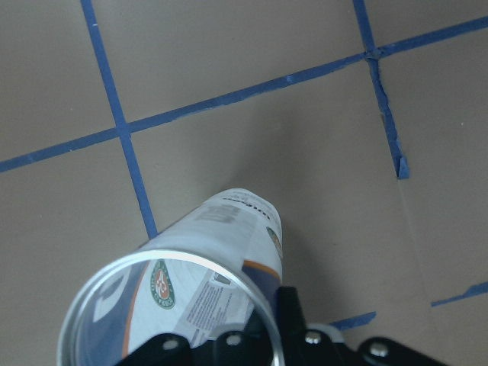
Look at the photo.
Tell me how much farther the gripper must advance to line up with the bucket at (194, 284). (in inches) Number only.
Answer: 2.3
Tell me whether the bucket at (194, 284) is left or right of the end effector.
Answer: left
